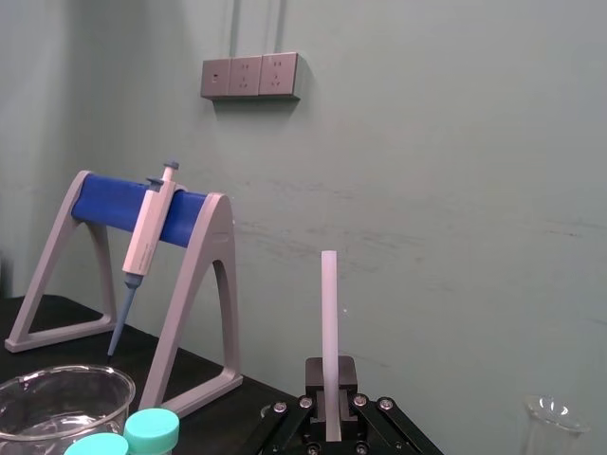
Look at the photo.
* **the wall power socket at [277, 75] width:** 9 cm
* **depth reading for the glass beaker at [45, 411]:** 29 cm
